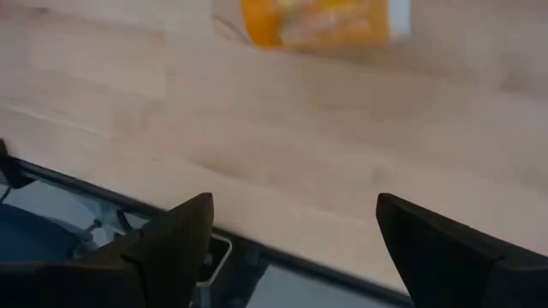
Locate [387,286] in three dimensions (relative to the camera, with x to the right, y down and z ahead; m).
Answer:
(0.084, 0.095, 0.202)

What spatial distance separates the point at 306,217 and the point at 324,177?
0.036 meters

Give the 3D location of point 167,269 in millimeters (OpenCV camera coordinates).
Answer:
(-26, 29, 70)

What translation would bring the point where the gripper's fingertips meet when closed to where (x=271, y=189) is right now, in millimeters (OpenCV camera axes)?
(-11, 6, 91)

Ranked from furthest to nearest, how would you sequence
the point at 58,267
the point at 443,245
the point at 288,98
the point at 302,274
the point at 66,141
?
the point at 66,141 > the point at 302,274 > the point at 288,98 > the point at 443,245 > the point at 58,267

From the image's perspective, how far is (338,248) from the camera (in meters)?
0.202

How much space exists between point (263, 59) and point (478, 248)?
138 millimetres

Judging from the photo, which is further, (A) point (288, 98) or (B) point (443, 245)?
(A) point (288, 98)

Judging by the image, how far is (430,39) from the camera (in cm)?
13.4

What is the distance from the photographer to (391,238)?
3.78 inches

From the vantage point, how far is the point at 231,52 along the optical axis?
169 millimetres

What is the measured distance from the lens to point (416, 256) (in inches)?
3.25

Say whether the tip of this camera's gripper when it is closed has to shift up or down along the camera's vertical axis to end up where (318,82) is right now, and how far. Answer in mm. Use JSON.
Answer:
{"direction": "up", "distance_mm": 60}

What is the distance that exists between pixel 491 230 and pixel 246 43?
0.596 feet

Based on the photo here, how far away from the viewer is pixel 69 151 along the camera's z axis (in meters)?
0.256

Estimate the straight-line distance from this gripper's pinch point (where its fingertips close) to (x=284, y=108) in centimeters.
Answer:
7.9

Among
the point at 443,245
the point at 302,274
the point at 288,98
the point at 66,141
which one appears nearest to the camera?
the point at 443,245

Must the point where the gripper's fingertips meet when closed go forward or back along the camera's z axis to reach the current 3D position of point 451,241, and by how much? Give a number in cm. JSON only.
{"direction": "back", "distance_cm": 4.0}

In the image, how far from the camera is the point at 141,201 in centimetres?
25.1

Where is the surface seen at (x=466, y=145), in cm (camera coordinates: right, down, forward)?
(10.5, -0.5, 14.8)

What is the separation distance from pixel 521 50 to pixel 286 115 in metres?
0.118

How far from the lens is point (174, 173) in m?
0.224

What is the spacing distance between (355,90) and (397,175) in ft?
0.190

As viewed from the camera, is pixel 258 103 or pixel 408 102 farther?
pixel 258 103

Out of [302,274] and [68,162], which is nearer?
[302,274]

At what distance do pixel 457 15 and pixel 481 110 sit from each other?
0.048m

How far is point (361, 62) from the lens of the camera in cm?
14.8
